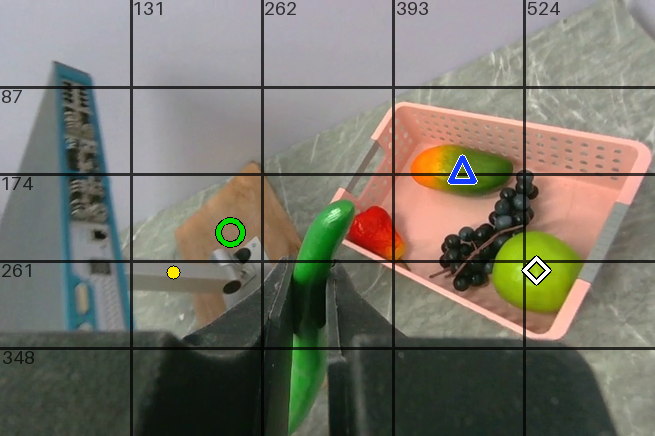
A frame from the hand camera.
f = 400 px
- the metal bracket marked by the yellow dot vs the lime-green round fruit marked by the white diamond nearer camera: The lime-green round fruit
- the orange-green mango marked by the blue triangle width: 61 millimetres
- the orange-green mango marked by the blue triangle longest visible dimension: 118 millimetres
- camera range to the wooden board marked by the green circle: 703 millimetres
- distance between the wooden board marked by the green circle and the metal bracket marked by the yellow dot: 214 millimetres
